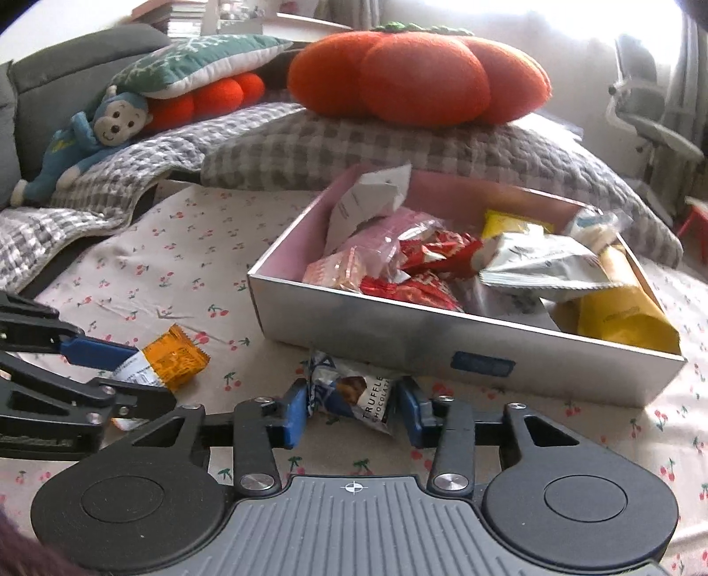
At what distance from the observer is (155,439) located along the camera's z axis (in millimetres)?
71

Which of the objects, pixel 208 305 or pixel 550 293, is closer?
pixel 550 293

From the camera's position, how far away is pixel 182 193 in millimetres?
368

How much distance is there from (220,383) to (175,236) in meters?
0.219

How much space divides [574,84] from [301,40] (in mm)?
1607

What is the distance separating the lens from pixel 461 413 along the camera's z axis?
85 mm

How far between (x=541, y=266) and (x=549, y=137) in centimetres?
35.5

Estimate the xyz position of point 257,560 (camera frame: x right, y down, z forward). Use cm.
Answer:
(-1.5, 3.8, 3.7)

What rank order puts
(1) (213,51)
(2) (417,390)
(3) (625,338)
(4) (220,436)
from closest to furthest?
(4) (220,436) < (2) (417,390) < (3) (625,338) < (1) (213,51)

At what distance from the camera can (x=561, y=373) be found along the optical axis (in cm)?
14.0

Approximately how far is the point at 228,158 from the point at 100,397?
0.352 meters

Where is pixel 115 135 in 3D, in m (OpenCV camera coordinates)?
(-0.433, -0.307, 0.420)

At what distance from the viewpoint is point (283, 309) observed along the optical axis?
0.167m

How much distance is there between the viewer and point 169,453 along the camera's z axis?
61 millimetres

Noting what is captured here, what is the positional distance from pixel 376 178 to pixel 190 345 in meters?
0.181

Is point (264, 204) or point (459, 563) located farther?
point (264, 204)

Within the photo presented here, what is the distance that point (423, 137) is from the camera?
1.085 ft

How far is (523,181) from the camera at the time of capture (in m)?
0.299

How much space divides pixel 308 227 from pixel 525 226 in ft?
0.586

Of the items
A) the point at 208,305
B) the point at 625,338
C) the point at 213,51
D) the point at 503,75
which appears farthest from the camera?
the point at 213,51

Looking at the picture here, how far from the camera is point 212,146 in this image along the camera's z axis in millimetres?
449

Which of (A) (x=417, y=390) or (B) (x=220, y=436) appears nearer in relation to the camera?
(B) (x=220, y=436)

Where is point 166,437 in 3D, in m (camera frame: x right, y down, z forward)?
(-0.051, 0.036, 0.074)
